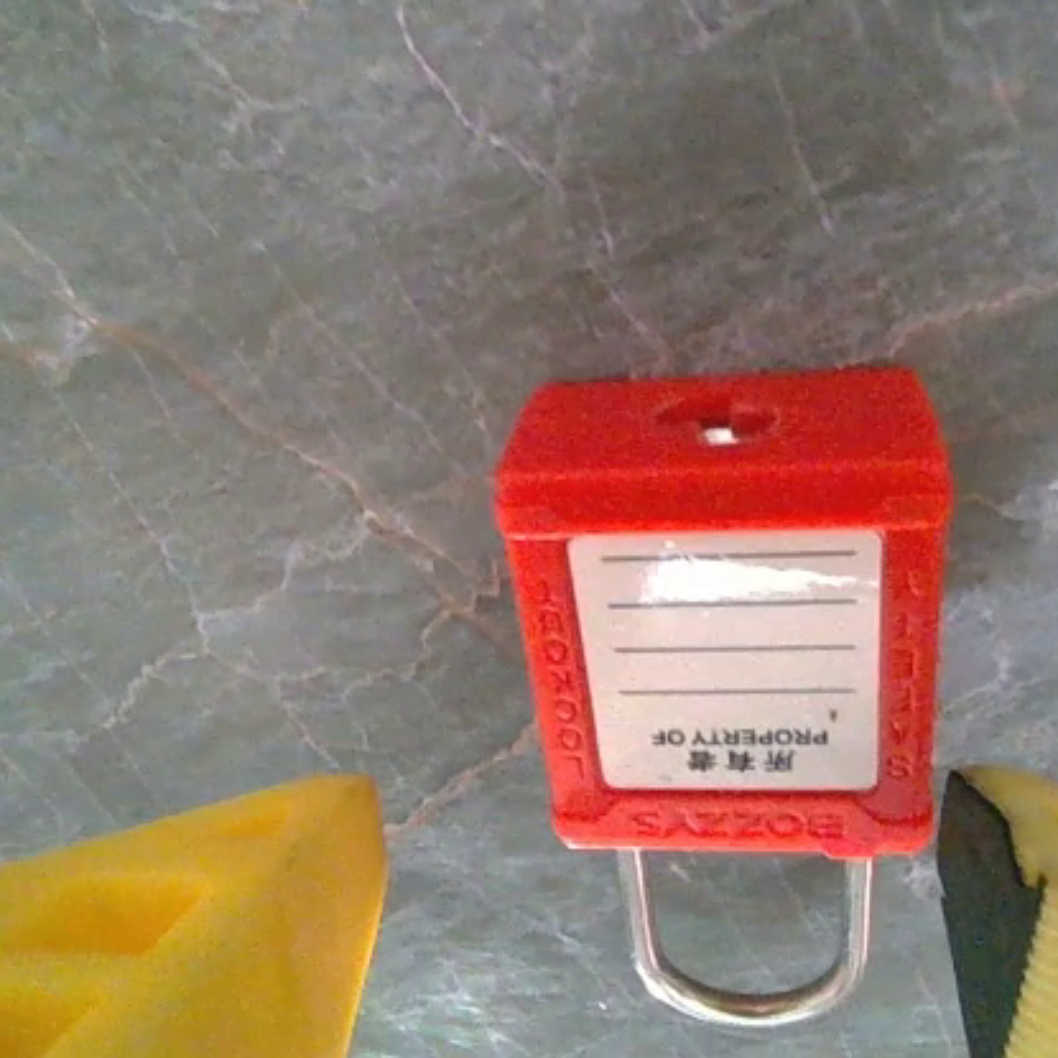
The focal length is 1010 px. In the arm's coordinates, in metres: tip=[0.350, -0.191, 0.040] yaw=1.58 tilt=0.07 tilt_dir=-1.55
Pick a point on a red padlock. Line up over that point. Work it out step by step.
Red padlock: pixel (722, 615)
Going straight down, the gripper lands at: (651, 782)
Error right in the image ≈ 0.007 m
Error up in the image ≈ 0.020 m
Image right, in the arm's axes = (cos(yaw), sin(yaw)) = (cos(1.58), sin(1.58)) = (-0.009, 1.000)
Image up, in the arm's axes = (-sin(yaw), cos(yaw)) = (-1.000, -0.009)
Move = error right × image right + error up × image up = 0.007 × (-0.009, 1.000) + 0.020 × (-1.000, -0.009) = (-0.020, 0.007) m
New position = tip + move = (0.350, -0.191) + (-0.020, 0.007) = (0.330, -0.184) m
Distance to move = √((-0.020)² + 0.007²) = 0.021 m
Already lined up (within 0.02 m)? 0.021 ≥ 0.02, so no
